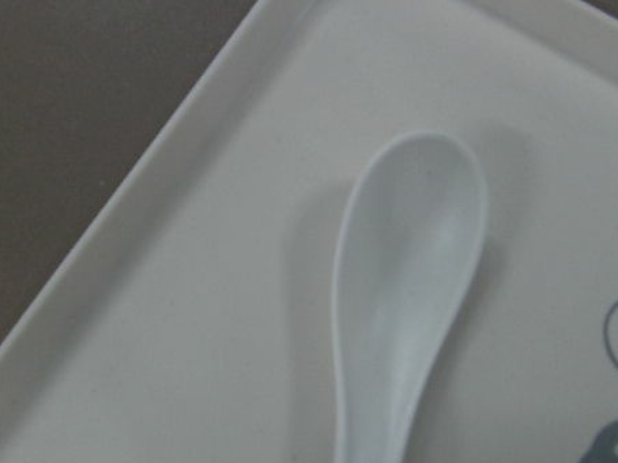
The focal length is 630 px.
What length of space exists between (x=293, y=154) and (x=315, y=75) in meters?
0.024

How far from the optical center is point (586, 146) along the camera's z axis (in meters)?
0.173

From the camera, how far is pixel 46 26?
183 millimetres

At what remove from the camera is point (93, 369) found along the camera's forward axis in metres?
0.162

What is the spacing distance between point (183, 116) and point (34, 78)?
46 millimetres

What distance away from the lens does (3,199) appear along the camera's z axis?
17.2 cm

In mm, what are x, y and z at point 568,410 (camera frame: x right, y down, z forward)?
(65, 45, 158)

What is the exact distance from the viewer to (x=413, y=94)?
177 millimetres

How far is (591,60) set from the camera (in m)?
0.178

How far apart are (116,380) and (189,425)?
0.072 feet

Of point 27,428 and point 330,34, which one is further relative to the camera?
point 330,34

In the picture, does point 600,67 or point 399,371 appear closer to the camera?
point 399,371

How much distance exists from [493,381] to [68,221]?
0.119 metres

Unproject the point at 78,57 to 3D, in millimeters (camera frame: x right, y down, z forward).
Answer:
(-66, -49, 181)

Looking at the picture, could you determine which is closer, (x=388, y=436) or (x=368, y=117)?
(x=388, y=436)

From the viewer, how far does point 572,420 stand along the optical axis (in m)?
0.158

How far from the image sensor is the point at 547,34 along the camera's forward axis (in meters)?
0.179

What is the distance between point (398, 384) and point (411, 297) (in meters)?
0.022

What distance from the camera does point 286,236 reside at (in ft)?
0.553

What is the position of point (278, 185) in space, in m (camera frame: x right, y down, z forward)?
(-0.008, -0.012, 0.172)

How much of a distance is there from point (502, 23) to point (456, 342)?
9.2 centimetres
